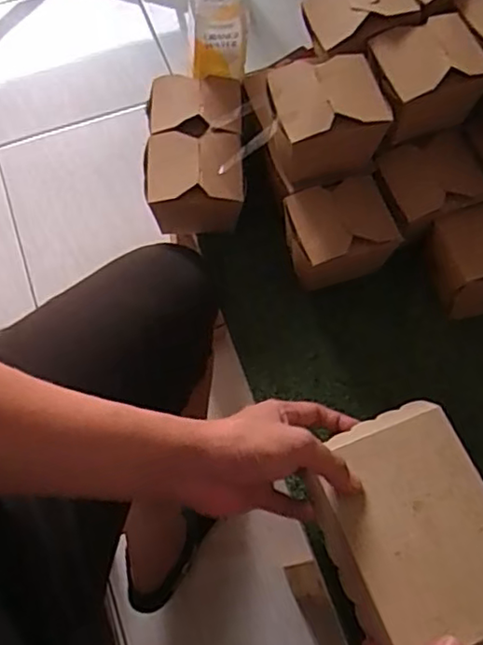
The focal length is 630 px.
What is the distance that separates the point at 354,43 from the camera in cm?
60.1

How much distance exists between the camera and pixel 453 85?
1.914ft

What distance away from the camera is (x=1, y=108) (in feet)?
4.386

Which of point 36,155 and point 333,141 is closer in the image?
point 333,141

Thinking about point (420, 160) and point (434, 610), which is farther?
point (420, 160)

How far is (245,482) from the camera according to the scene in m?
0.466

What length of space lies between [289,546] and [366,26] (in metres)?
0.767

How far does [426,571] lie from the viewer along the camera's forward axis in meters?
0.483

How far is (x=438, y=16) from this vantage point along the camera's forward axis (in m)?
0.606

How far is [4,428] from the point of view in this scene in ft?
1.260

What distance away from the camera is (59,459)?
1.326ft

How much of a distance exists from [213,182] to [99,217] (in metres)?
0.653

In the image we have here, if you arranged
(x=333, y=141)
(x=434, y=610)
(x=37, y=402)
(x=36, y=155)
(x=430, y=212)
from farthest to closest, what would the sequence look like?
(x=36, y=155), (x=430, y=212), (x=333, y=141), (x=434, y=610), (x=37, y=402)

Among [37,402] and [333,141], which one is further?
[333,141]

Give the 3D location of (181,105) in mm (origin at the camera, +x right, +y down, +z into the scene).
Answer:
(-65, -235, 674)

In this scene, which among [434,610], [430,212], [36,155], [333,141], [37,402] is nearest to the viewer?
[37,402]

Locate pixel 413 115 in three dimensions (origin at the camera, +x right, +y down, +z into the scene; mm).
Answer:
(166, -200, 602)

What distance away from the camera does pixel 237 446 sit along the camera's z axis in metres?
0.454

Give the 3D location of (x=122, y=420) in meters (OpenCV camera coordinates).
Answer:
(-0.081, 0.067, 0.430)

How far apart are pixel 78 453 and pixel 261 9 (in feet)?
4.904

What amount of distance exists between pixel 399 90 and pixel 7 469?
0.467 meters

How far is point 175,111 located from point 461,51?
0.293 metres

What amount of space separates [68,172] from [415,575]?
3.461 feet
